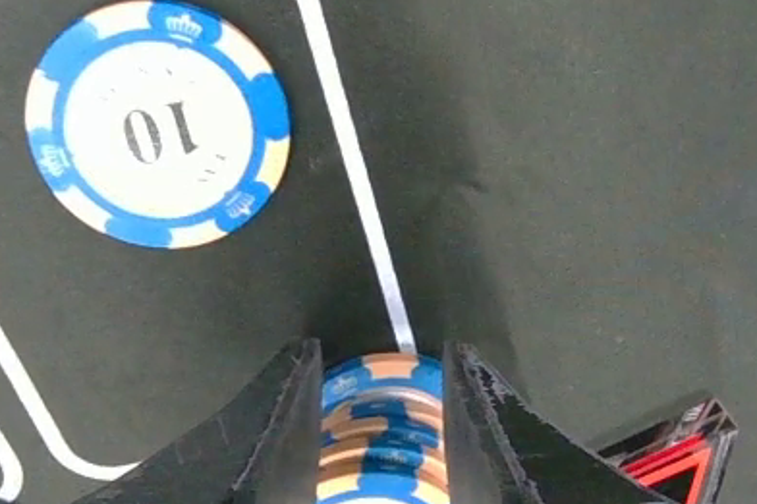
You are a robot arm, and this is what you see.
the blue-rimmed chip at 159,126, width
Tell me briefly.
Around 40 millimeters across.
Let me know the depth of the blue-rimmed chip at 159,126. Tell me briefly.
130 millimeters.
